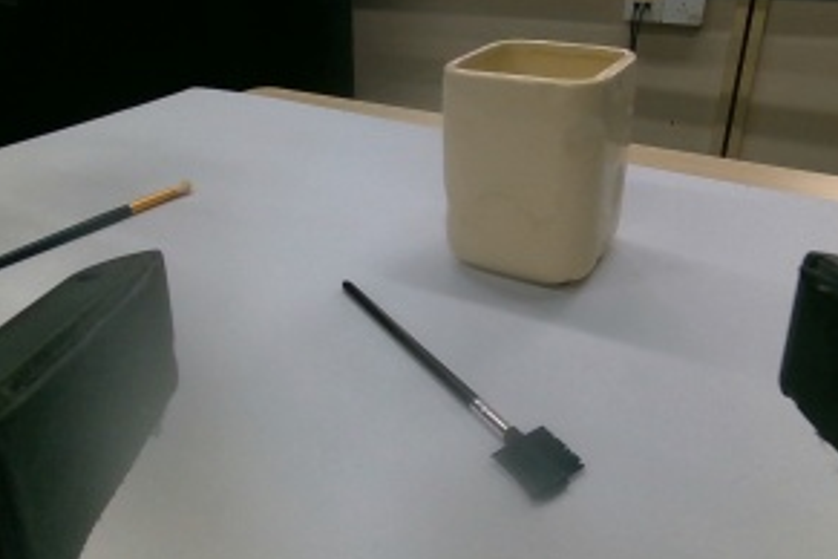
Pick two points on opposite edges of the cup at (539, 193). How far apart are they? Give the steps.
Real span ≈ 13.5 cm
Endpoints: (539, 41), (539, 280)
Span in pixels = 280 - 41 = 239 px
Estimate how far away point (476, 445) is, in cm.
23.6
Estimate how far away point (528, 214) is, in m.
0.305
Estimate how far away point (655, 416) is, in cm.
24.5
